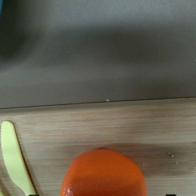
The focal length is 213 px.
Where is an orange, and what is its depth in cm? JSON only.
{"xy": [103, 193], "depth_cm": 15.5}
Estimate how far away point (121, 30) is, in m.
0.160
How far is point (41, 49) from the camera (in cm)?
17.1
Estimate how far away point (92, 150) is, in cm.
19.6
